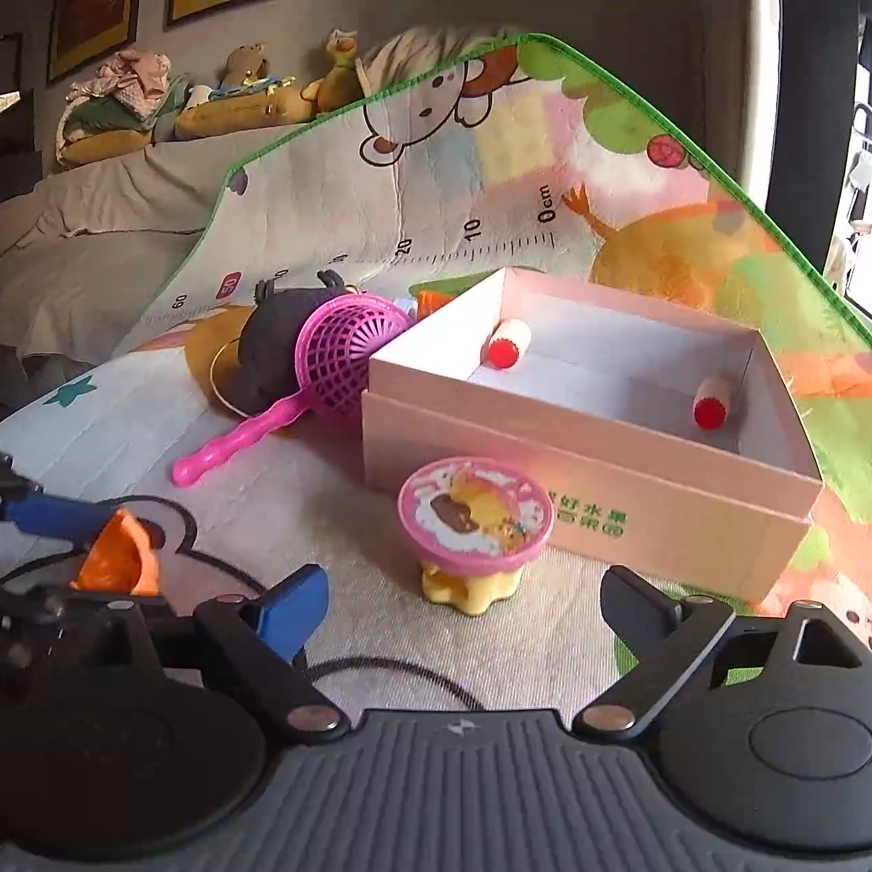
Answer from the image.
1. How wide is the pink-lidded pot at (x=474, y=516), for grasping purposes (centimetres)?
~5.4 cm
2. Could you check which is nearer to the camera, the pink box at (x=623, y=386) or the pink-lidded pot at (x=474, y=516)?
the pink-lidded pot
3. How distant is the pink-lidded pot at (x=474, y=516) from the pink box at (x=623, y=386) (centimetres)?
~22.3 cm
